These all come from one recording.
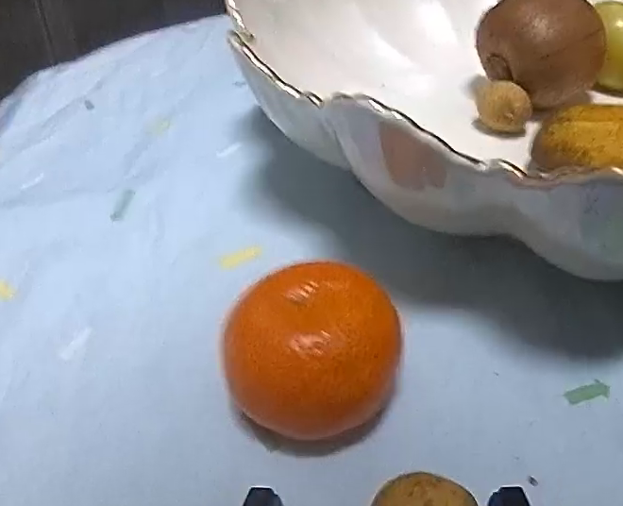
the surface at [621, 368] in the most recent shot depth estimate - 0.150 m
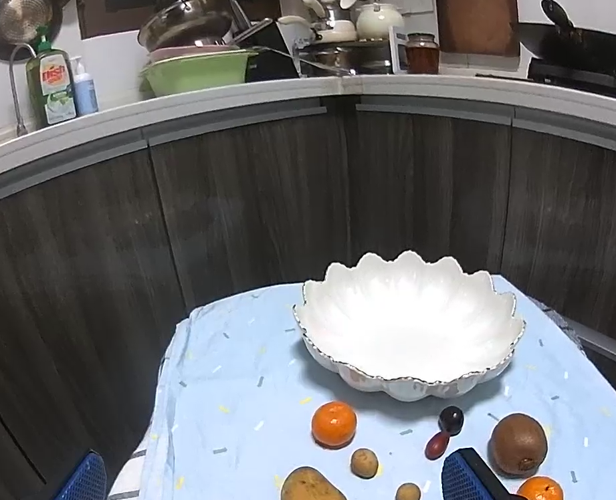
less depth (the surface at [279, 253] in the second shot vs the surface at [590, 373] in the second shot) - the surface at [590, 373] in the second shot
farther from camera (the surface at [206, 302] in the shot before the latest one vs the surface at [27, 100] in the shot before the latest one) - the surface at [27, 100] in the shot before the latest one
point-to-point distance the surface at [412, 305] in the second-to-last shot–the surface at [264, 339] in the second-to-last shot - 0.061 m
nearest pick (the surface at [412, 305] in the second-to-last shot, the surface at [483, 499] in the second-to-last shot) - the surface at [483, 499] in the second-to-last shot
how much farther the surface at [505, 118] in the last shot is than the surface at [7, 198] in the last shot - 0.146 m
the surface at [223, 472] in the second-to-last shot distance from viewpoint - 0.138 m
